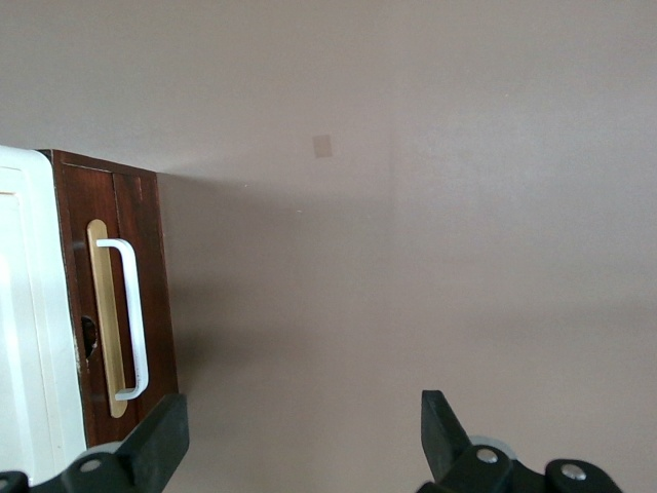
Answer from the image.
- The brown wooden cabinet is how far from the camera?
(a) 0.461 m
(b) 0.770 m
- (a) 0.461 m
